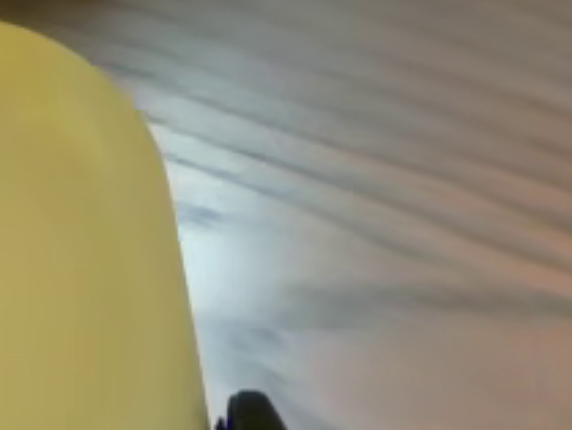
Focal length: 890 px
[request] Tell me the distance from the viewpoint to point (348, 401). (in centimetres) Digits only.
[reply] 22.5
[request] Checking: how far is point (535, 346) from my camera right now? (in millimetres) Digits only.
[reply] 219
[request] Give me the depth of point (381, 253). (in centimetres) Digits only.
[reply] 19.8
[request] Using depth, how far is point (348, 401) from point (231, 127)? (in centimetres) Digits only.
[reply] 8.4
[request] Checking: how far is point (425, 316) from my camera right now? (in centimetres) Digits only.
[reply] 21.0
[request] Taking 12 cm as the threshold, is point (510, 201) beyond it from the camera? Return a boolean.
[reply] true
